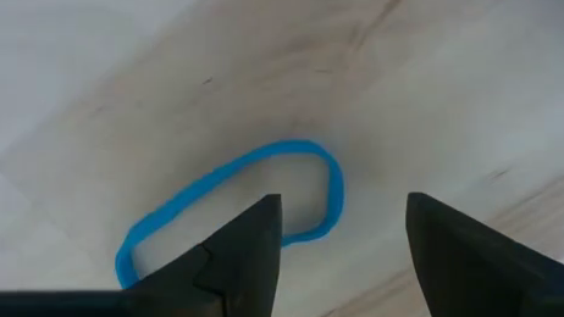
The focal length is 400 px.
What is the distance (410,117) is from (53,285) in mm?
116

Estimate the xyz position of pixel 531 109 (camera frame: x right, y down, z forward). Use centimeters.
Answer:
(7.2, -1.4, 10.8)

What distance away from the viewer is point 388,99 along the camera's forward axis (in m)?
0.107

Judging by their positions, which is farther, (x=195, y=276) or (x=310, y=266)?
(x=310, y=266)

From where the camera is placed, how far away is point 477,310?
0.226ft

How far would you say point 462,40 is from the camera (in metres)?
0.101

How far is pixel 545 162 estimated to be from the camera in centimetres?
11.4

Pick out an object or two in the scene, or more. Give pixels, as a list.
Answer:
- blue rubber band (299, 146)

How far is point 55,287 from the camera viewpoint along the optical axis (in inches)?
4.89

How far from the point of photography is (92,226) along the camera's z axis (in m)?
0.118

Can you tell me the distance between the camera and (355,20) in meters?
0.099

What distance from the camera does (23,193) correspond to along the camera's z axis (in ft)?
0.374

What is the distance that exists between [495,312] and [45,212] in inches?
4.51

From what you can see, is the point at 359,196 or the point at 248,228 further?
the point at 359,196

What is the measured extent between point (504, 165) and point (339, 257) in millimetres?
57

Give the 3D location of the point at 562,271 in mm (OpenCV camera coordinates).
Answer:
(46, 18, 61)

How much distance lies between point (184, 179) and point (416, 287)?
3.20 inches

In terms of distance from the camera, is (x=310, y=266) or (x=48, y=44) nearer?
(x=48, y=44)
